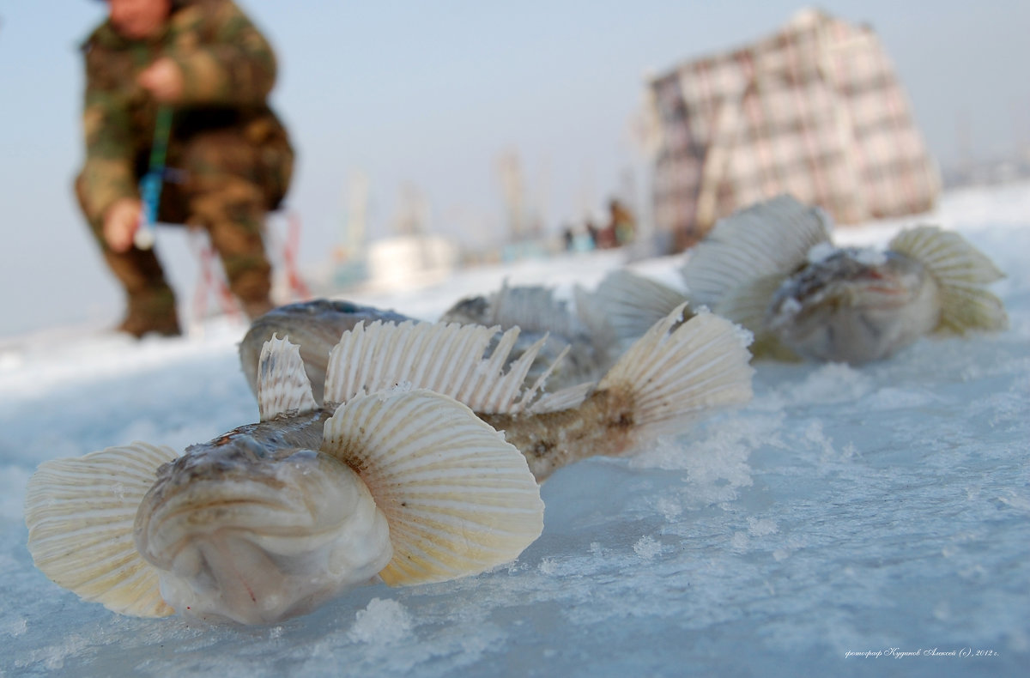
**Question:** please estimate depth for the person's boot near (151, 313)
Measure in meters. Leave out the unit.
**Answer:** 2.564

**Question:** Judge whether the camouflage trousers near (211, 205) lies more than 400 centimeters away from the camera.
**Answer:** no

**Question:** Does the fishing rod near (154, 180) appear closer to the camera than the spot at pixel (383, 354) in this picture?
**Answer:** no

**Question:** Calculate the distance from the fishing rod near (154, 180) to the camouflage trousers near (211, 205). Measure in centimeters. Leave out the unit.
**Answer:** 15.5

